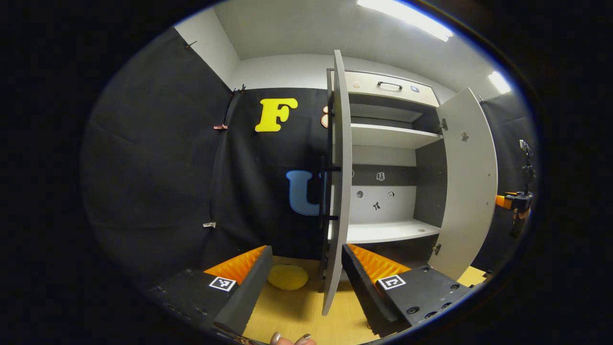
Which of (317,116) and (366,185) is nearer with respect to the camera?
(366,185)

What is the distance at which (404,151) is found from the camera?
72.1 centimetres

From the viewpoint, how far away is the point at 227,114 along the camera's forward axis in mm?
919

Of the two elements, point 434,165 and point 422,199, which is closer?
point 434,165

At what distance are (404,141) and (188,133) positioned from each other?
1.09m

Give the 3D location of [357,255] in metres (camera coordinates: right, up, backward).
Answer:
(0.047, -0.083, -0.116)

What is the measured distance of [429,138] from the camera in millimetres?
509

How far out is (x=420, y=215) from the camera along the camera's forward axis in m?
0.62

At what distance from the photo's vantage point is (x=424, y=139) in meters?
0.53

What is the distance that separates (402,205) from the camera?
0.71m

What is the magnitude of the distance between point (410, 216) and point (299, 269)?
685 mm

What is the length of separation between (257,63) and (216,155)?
3.850 feet

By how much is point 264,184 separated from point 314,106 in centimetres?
70.9

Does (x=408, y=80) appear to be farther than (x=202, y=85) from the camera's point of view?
No

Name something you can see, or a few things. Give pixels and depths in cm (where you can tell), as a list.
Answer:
- white cabinet (383, 232): 53.7 cm
- wooden table (297, 311)
- black bar handle (323, 192)

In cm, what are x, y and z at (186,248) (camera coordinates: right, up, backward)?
(-64.9, -45.6, -54.8)

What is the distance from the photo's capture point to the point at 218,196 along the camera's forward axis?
860 mm

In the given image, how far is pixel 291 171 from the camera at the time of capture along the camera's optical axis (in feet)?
3.15
